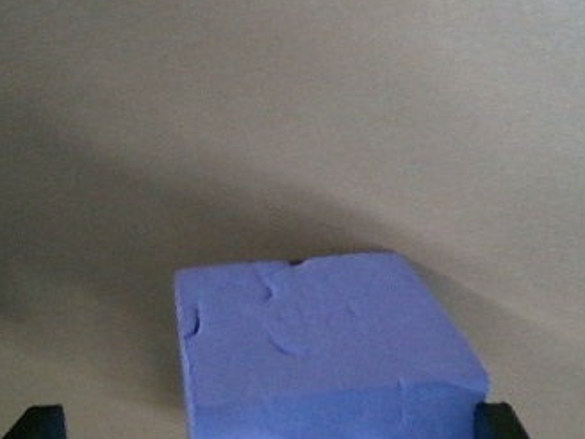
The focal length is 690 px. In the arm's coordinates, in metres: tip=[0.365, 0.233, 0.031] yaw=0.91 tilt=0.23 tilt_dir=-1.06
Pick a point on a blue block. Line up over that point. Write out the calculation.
Blue block: at (334, 384)
Spot straight below the gripper: (271, 414)
Error right in the image ~ 0.016 m
Error up in the image ~ 0.024 m
Image right, in the arm's axes = (cos(yaw), sin(yaw)) = (cos(0.91), sin(0.91)) = (0.614, 0.790)
Image up, in the arm's axes = (-sin(yaw), cos(yaw)) = (-0.790, 0.614)
Move = error right * image right + error up * image up = 0.016 * (0.614, 0.790) + 0.024 * (-0.790, 0.614) = (-0.009, 0.027) m
Goal = tip + move = (0.365, 0.233) + (-0.009, 0.027) = (0.356, 0.260) m
Distance to move = sqrt((-0.009)**2 + 0.027**2) = 0.028 m
Already lined up (within 0.02 m)? 0.028 >= 0.02, so no
